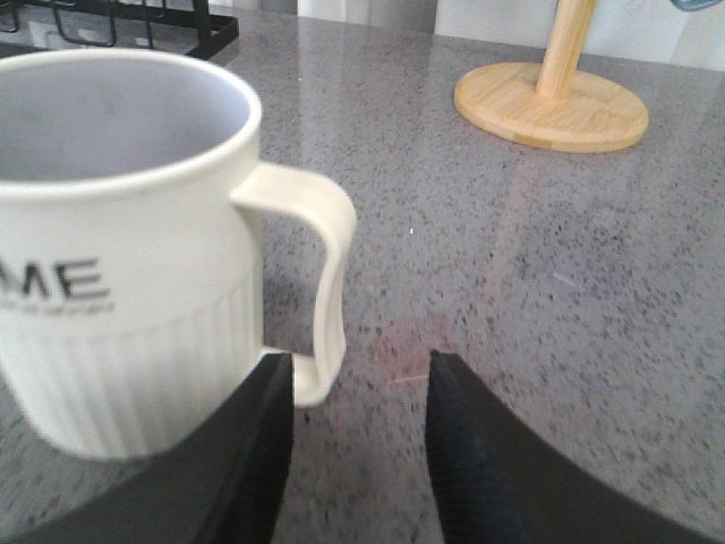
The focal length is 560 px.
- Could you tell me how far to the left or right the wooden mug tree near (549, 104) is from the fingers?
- Right 4.9in.
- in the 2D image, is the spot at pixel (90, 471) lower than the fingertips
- Yes.
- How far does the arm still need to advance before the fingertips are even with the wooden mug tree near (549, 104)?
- 11.8in.
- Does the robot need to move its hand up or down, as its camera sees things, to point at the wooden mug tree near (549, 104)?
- Up.
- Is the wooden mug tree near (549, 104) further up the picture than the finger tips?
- Yes.
